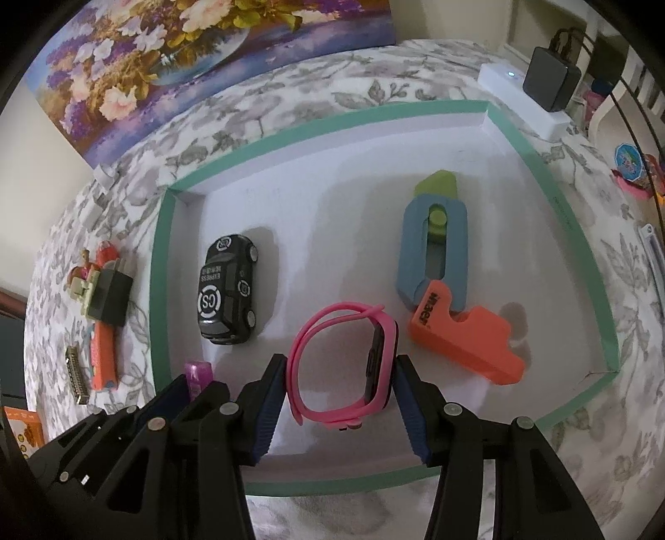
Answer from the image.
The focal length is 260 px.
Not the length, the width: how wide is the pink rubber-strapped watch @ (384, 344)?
roughly 48 mm
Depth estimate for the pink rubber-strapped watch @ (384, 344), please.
roughly 113 mm
